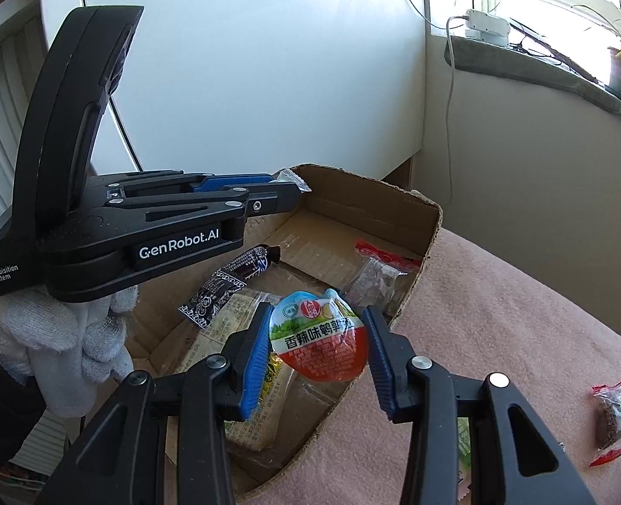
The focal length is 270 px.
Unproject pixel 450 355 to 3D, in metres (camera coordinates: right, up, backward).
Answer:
(0.109, -0.082, -0.179)

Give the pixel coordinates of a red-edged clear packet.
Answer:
[377, 273]

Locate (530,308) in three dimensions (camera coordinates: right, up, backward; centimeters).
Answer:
(20.6, -5.5, -18.6)

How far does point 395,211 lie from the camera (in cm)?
23.9

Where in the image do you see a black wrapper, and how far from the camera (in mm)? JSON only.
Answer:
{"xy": [227, 286], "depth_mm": 181}

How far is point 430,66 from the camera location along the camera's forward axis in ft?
1.546

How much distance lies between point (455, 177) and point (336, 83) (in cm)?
42.1

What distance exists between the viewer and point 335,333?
0.106 meters

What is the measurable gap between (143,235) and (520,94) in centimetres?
64.5

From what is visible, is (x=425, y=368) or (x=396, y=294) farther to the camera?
(x=396, y=294)

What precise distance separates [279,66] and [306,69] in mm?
45

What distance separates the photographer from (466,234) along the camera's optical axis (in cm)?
66.0

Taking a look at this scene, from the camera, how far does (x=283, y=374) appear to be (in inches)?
5.98

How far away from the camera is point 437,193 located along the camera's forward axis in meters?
0.669

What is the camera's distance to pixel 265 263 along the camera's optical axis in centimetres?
23.8

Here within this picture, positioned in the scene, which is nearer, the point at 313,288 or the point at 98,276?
the point at 98,276

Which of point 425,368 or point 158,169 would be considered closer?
point 425,368

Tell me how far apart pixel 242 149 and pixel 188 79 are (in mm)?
111

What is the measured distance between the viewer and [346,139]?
42.4cm

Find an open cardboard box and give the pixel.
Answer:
[427, 230]
